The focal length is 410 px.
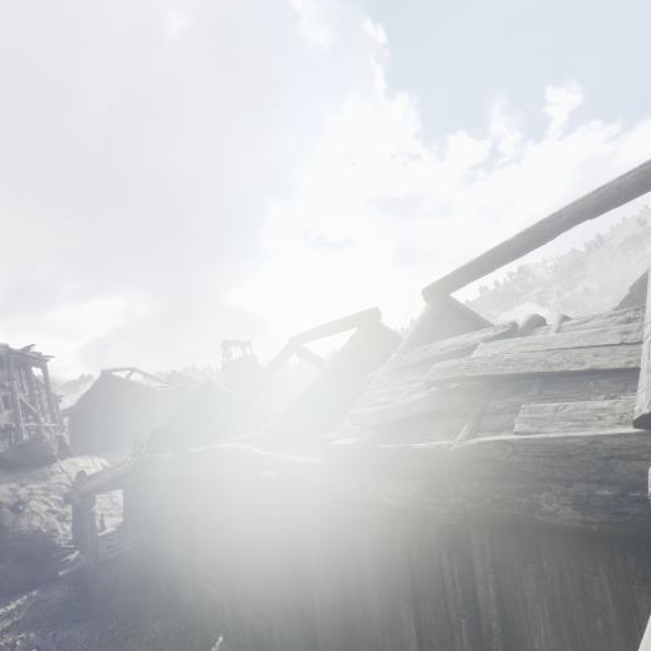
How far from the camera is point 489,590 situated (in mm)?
4240

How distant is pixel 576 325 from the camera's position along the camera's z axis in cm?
536

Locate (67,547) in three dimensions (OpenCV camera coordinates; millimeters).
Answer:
(-10641, 9191, 16164)

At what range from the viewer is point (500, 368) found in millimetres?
5153

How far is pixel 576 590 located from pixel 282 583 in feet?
19.2

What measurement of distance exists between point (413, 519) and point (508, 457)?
1666 millimetres

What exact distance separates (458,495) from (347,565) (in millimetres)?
2738

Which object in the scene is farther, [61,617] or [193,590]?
[61,617]

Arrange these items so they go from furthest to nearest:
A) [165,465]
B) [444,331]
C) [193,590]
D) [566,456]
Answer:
[165,465], [193,590], [444,331], [566,456]

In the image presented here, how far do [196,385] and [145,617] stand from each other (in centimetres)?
3899

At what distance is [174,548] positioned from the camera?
12936mm

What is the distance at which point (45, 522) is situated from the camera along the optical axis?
18967mm

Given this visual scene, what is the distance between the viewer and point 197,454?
36.3 ft

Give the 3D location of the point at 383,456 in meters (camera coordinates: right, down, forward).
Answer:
(0.76, 1.76, 5.42)

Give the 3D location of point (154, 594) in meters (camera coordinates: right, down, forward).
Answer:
(-6.54, 10.26, 15.00)

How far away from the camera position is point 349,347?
1105 cm

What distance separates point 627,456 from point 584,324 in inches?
95.2

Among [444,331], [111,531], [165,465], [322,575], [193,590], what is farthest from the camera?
[111,531]

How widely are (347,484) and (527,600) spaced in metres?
2.55

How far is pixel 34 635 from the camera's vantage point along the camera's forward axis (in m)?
11.9

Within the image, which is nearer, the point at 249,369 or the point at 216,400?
the point at 216,400

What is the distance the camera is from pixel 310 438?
9634mm
